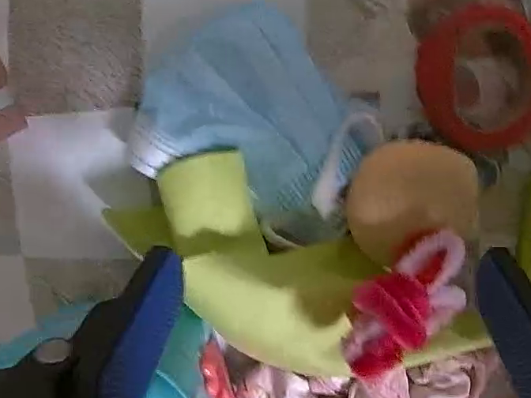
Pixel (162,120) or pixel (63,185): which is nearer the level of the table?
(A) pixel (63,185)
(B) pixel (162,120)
(A) pixel (63,185)
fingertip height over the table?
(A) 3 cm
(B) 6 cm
(B) 6 cm
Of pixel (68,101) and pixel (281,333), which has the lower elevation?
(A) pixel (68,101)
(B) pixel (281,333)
(A) pixel (68,101)
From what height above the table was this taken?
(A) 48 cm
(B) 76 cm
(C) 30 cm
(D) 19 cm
(D) 19 cm
